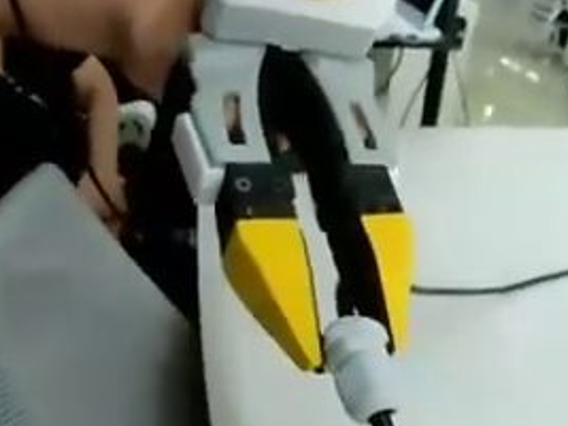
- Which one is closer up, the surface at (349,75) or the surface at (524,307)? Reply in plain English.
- That would be the surface at (349,75).
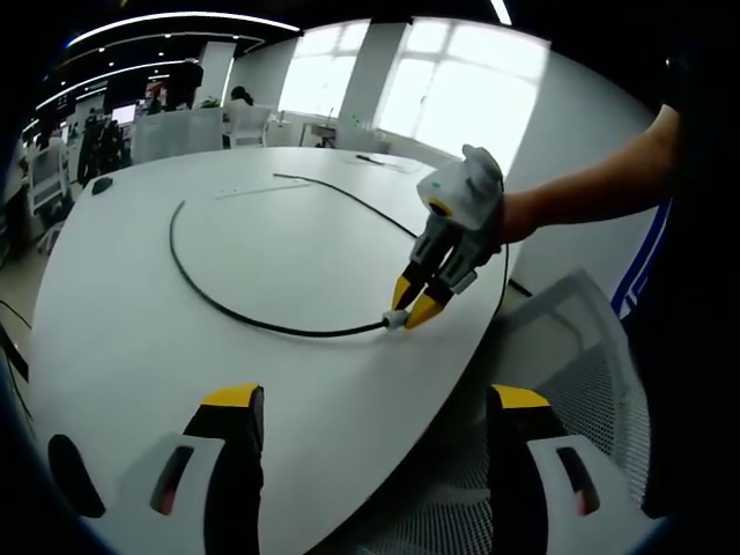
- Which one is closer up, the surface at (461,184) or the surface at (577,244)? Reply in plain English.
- That would be the surface at (461,184).
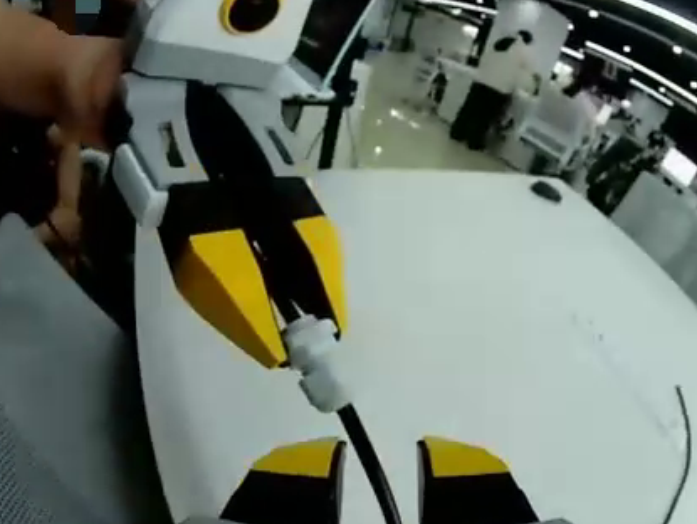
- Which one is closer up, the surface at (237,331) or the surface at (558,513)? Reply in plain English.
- That would be the surface at (237,331).
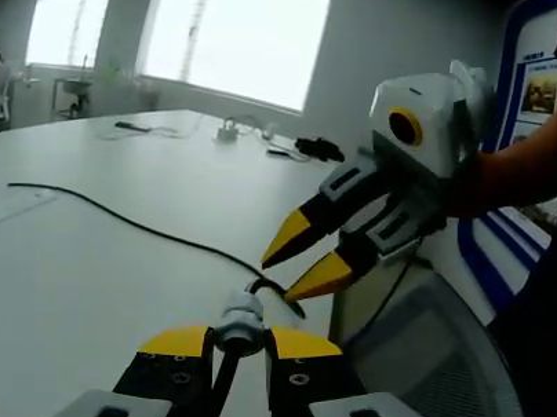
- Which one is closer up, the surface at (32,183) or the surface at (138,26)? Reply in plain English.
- That would be the surface at (32,183).
